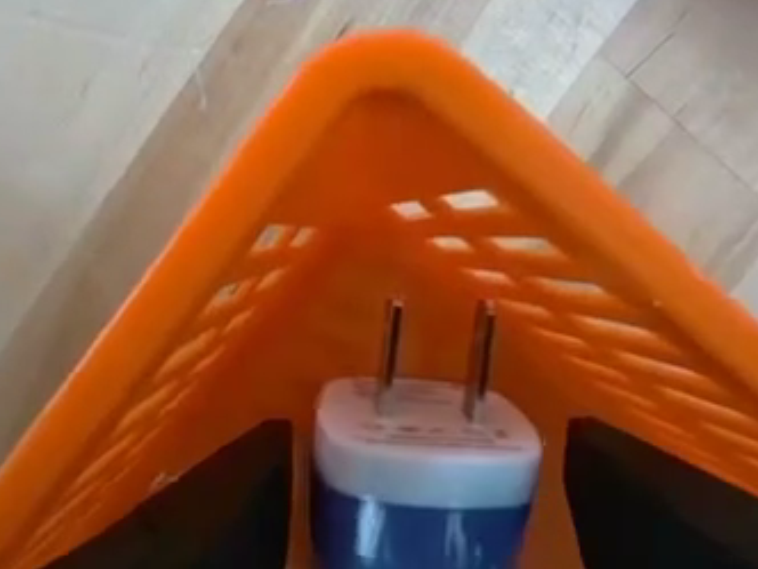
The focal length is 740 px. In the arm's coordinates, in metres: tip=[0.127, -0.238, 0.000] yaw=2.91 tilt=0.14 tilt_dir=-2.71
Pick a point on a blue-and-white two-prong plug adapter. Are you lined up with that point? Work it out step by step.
Blue-and-white two-prong plug adapter: pixel (425, 519)
Spot straight below the gripper: (435, 444)
Error right in the picture ≈ -0.007 m
Error up in the picture ≈ 0.007 m (as if seen from straight overhead; perspective puts the point's pixel below the landing spot)
Picture right, in the arm's axes = (cos(yaw), sin(yaw)) = (cos(2.91), sin(2.91)) = (-0.973, 0.230)
Picture up, in the arm's axes = (-sin(yaw), cos(yaw)) = (-0.230, -0.973)
Move = error right × picture right + error up × picture up = -0.007 × (-0.973, 0.230) + 0.007 × (-0.230, -0.973) = (0.005, -0.008) m
New position = tip + move = (0.127, -0.238) + (0.005, -0.008) = (0.132, -0.246) m
Distance to move = √(0.005² + (-0.008)²) = 0.009 m
Lined up (within 0.02 m)? 0.009 < 0.02, so yes
